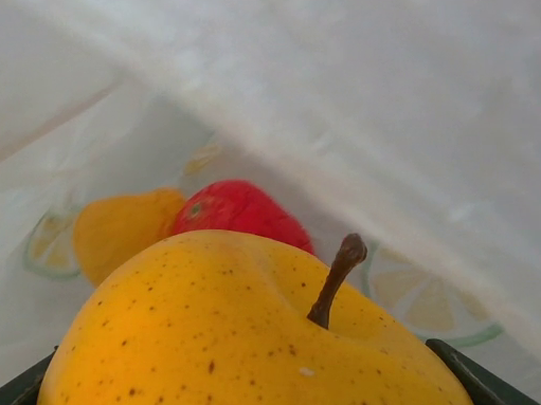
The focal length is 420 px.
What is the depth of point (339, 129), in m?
0.239
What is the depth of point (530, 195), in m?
0.169
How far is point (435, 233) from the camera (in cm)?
18.1
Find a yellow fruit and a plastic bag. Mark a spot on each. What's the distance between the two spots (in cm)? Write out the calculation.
Yellow fruit: at (258, 371), depth: about 5.9 cm
Plastic bag: at (380, 75), depth: about 24.5 cm
Gap in the image plane: about 13.0 cm
Depth gap = 24.5 - 5.9 = 18.6 cm
Straight-line distance = sqrt(gap in the image plane^2 + depth gap^2) = sqrt(13.0^2 + 18.6^2) = 22.7 cm
